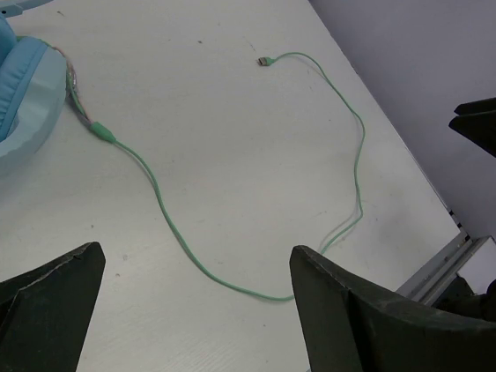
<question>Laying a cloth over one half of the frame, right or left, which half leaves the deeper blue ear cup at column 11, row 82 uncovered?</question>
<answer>right</answer>
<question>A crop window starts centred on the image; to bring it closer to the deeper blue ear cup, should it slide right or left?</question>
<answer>left</answer>
